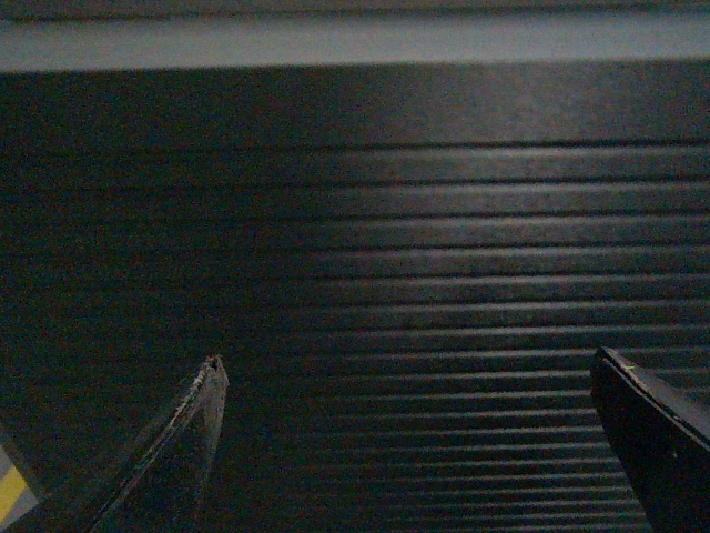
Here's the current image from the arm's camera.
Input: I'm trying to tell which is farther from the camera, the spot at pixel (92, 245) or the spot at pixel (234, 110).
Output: the spot at pixel (92, 245)
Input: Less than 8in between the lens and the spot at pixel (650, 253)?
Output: no
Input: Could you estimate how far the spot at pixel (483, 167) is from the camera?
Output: ~11in
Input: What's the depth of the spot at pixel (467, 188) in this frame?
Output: ~11in
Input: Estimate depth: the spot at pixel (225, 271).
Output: ~12in
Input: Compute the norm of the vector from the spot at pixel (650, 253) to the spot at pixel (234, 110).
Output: ~11in
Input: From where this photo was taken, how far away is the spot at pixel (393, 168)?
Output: ~11in
